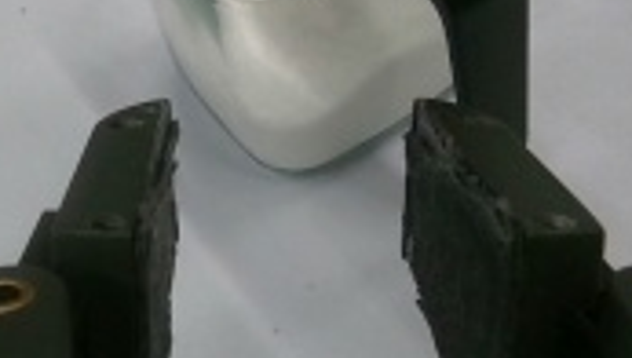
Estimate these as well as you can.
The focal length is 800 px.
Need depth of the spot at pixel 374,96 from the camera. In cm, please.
Approximately 19.4cm
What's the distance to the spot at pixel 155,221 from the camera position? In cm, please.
Approximately 8.0cm
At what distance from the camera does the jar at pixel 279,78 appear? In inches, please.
Approximately 7.2in
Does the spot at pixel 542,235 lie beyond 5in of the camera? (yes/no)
No
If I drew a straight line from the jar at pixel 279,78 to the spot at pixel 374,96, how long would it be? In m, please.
Approximately 0.025m
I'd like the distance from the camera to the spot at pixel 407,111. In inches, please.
Approximately 8.1in
